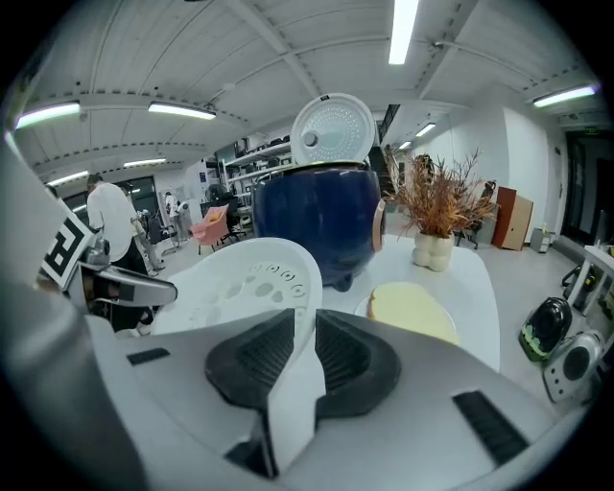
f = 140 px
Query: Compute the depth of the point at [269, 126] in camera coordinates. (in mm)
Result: 2965 millimetres
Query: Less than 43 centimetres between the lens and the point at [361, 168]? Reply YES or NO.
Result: YES
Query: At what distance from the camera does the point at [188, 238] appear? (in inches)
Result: 155.3 inches
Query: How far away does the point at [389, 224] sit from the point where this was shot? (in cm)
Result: 269.4 centimetres
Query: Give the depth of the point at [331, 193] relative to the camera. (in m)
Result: 0.190 metres
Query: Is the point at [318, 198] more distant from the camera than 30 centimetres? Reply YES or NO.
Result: NO
